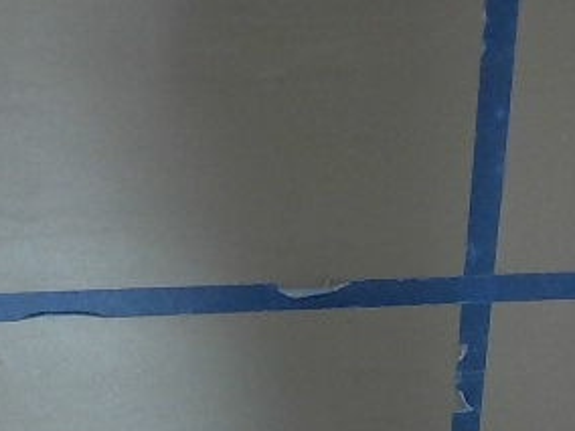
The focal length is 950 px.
Q1. Give the depth of pixel (211,102) relative to the camera. Report lengths in centimeters.
A1. 27.7 cm.

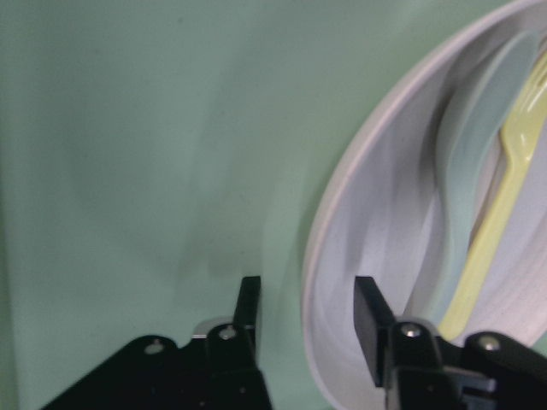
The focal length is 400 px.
Q2. Give the depth of pixel (220,356) relative to the camera. Report lengths in centimeters.
A2. 10.5 cm.

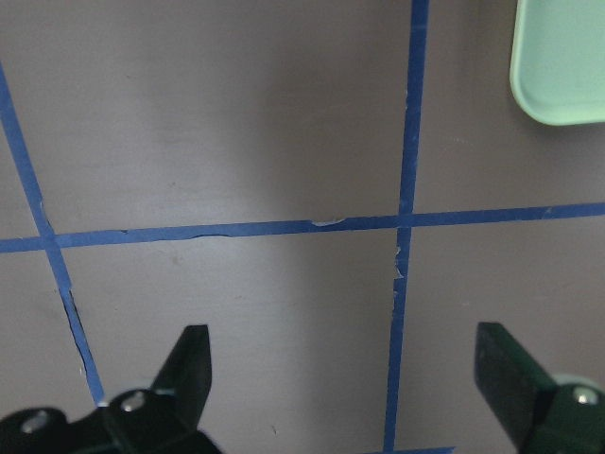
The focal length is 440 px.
Q3. Give the depth of pixel (36,182) relative to the camera. Report lengths in centimeters.
A3. 27.6 cm.

